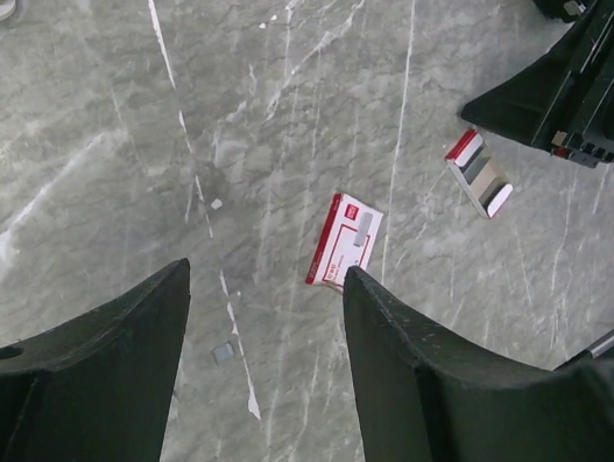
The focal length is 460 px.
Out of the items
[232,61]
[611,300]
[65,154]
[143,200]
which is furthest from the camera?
[611,300]

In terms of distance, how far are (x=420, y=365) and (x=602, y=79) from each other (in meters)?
0.300

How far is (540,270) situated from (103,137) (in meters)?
0.409

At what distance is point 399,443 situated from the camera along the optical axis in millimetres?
80

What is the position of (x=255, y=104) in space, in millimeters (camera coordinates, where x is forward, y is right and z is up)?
(297, -34, 83)

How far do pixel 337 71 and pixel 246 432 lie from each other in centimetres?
26.0

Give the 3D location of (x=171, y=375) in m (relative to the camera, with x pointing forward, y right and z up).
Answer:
(0.128, -0.038, -0.041)

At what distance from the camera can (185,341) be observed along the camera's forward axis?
0.286m

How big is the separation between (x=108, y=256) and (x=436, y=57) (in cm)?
29.2

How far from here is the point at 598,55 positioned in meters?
0.295

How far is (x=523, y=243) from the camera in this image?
44.0 cm

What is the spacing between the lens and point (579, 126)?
0.979 ft

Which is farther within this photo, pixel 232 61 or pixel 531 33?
pixel 531 33

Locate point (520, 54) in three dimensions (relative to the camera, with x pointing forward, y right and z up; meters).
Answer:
(0.421, 0.195, 0.162)

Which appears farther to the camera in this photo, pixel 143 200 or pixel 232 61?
pixel 232 61

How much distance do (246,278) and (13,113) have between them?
6.49 inches

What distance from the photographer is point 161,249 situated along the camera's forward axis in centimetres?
27.4

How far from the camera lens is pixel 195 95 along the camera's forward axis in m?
0.277

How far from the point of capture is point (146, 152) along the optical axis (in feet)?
0.870

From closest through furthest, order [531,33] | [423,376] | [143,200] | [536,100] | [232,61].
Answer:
[423,376] < [143,200] < [232,61] < [536,100] < [531,33]

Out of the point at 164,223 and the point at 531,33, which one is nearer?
the point at 164,223

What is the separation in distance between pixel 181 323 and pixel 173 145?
0.532ft

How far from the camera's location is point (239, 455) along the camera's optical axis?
310 millimetres
